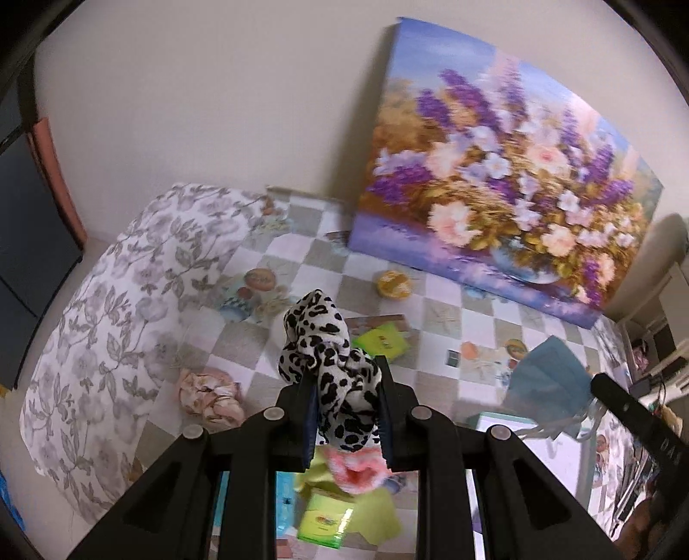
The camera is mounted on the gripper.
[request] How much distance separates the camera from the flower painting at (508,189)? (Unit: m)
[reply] 0.316 meters.
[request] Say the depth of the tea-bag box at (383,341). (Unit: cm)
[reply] The camera is 32.5 centimeters from the tea-bag box at (383,341).
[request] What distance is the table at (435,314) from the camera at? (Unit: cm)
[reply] It's about 38.6 centimeters away.
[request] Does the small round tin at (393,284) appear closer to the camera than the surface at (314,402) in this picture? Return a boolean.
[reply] False
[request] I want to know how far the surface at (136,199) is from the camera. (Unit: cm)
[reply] It's about 59.5 centimeters away.
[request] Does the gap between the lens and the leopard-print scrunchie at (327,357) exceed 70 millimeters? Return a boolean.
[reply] True
